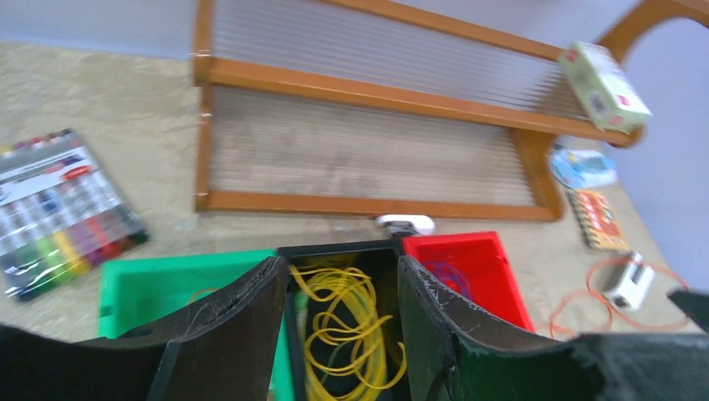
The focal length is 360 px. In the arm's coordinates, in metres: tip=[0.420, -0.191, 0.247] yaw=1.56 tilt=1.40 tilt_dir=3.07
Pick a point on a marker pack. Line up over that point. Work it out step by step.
Marker pack: pixel (69, 223)
Where the gripper would land: (267, 353)
Gap right in the picture ≈ -0.186 m
Gap up in the picture ≈ 0.093 m
Picture right, in the arm's axes = (cos(yaw), sin(yaw)) = (cos(1.56), sin(1.56)) = (0.011, 1.000)
Picture up, in the arm's axes = (-sin(yaw), cos(yaw)) = (-1.000, 0.011)
Move = gap right · picture right + gap up · picture up = -0.186 · (0.011, 1.000) + 0.093 · (-1.000, 0.011) = (-0.095, -0.185) m
New position = tip + move = (0.420, -0.191) + (-0.095, -0.185) = (0.325, -0.376) m
Length of the move = √((-0.095)² + (-0.185)²) = 0.208 m
Already lined up (within 0.02 m)? 0.208 ≥ 0.02, so no
